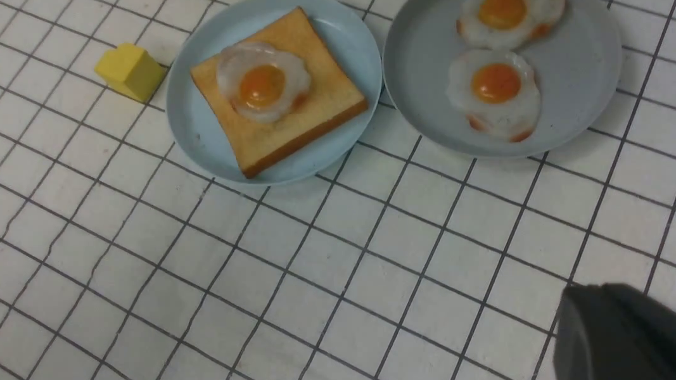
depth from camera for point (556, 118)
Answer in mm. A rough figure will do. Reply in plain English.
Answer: Seen from the camera, point (556, 118) lies at a depth of 444 millimeters.
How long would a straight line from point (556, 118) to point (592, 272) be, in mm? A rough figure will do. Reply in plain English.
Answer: Point (556, 118) and point (592, 272) are 124 millimeters apart.
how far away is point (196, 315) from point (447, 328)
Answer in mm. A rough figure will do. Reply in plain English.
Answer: The vector from point (447, 328) to point (196, 315) has a length of 190 millimeters.
